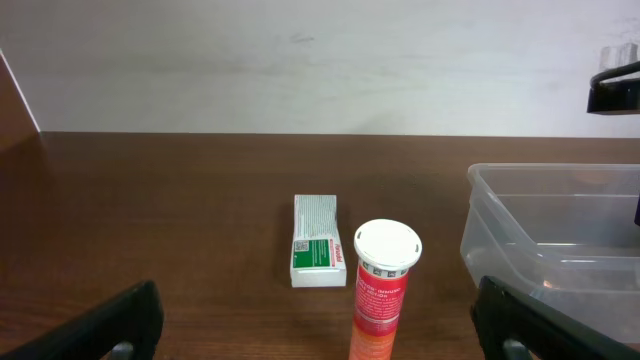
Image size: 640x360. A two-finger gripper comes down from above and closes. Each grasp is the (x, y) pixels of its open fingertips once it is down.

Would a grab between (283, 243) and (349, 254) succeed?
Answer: Yes

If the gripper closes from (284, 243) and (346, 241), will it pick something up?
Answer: Yes

